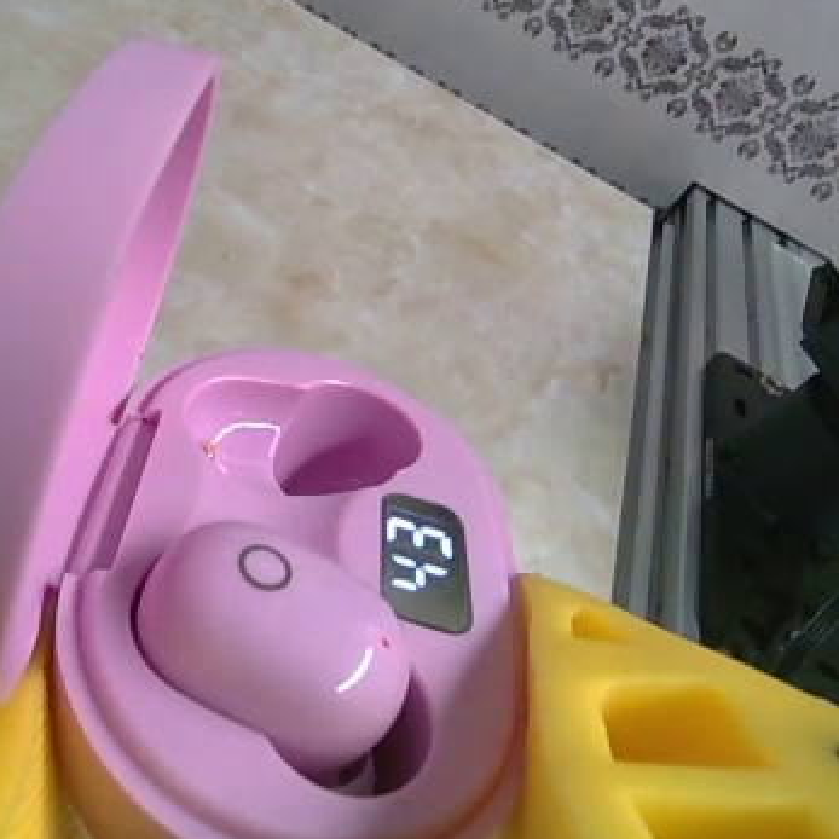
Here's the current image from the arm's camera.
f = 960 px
between the small black display and the pink earbud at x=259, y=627, the smaller one irl is the small black display.
Moving the pink hinged lid over to the small black display requires a horizontal shift in the frame to the right.
In the photo, the pink earbud appears, relative to the pink charging case at x=44, y=487, more to the right.
In this shot, the vertical image direction of the pink earbud with respect to the pink charging case at x=44, y=487 is down.
